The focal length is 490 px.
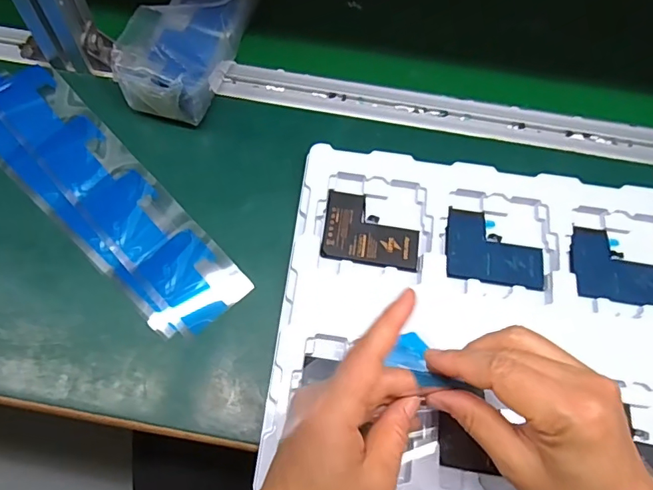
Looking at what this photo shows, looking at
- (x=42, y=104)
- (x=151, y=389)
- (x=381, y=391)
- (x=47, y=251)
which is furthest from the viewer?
(x=42, y=104)

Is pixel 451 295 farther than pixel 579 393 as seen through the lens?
Yes

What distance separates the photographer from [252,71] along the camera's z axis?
481mm

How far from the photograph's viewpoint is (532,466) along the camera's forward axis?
0.858 ft

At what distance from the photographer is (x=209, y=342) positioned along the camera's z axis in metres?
0.37

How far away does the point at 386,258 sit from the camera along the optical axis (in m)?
0.40

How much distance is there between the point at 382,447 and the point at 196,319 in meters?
0.18

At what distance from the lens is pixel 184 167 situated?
42.8 centimetres

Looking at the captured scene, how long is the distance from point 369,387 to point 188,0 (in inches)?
15.82

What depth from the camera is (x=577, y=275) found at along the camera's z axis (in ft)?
1.32

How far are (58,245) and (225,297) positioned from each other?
0.475ft

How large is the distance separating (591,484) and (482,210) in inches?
9.02

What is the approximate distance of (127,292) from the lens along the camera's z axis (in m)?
0.37

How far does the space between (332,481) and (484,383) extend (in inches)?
3.74

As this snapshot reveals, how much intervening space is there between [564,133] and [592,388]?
0.31 m

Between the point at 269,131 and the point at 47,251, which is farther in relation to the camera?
the point at 269,131

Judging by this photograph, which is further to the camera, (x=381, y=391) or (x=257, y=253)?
(x=257, y=253)

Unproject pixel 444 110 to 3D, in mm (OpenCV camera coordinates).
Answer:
(111, -129, 490)

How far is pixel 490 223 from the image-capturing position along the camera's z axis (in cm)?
41.9

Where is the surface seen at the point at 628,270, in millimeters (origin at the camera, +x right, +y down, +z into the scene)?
(239, 21, 414)

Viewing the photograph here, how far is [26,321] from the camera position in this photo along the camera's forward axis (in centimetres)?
36.1

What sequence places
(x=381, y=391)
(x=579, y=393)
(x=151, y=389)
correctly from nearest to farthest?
(x=579, y=393), (x=381, y=391), (x=151, y=389)

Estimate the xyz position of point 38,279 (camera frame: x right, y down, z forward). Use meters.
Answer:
(-0.229, 0.028, 0.373)
